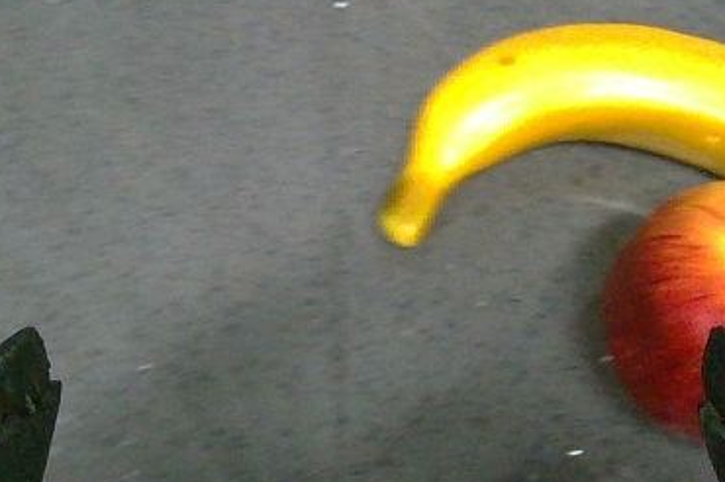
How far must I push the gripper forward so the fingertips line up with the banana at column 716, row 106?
0.153 m from the fingertips.
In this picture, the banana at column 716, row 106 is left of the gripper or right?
Pretty sure it's right.
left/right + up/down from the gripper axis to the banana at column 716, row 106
Go 0.129 m to the right and 0.038 m down.
